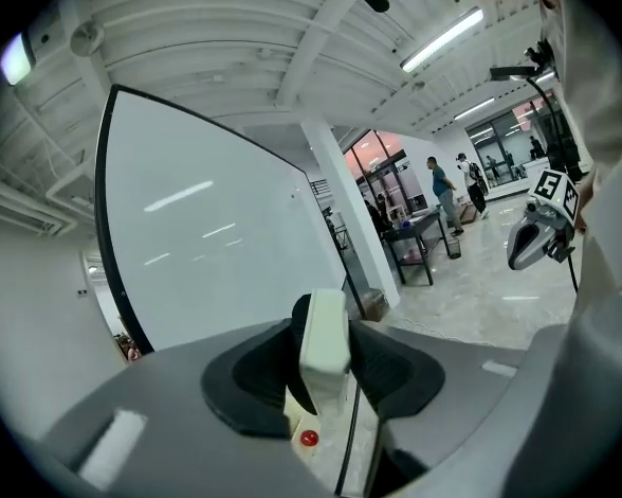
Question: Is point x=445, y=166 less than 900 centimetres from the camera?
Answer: Yes

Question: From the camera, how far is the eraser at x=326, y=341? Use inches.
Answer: Somewhere near 3.1 inches.

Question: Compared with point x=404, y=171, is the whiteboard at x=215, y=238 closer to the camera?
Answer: Yes

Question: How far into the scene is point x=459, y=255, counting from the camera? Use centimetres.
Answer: The camera is 199.4 centimetres from point x=459, y=255.

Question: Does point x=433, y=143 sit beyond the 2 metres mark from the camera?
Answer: Yes

